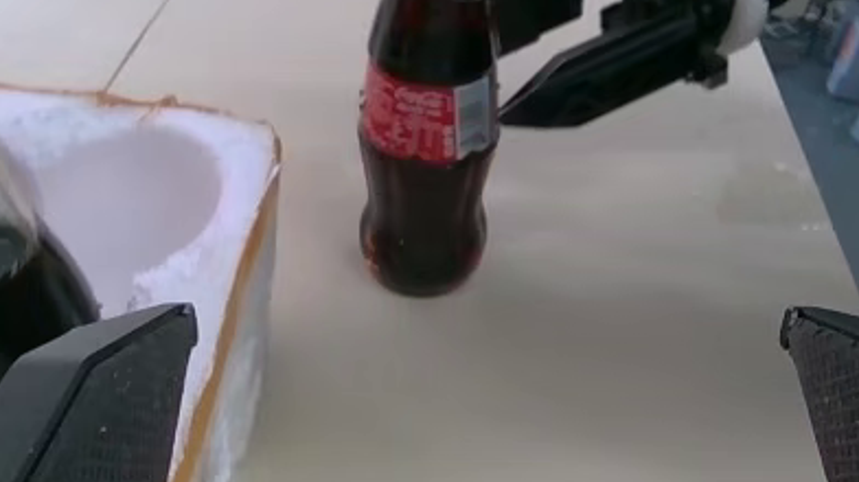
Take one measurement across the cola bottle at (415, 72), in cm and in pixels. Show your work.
Actual span ~ 4.8 cm
Opposite edges: (367, 72), (496, 72)
Span in the image = 496 - 367 = 129 px
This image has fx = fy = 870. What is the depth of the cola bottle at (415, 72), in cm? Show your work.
Distance = focal length * actual span / span in the image = 870 * 4.8 / 129 = 32.4 cm
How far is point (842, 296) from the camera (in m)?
0.396
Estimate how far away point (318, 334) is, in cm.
35.7
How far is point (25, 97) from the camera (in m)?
0.290
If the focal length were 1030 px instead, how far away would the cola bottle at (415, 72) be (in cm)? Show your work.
Distance = focal length * actual span / span in the image = 1030 * 4.8 / 129 = 38.3 cm
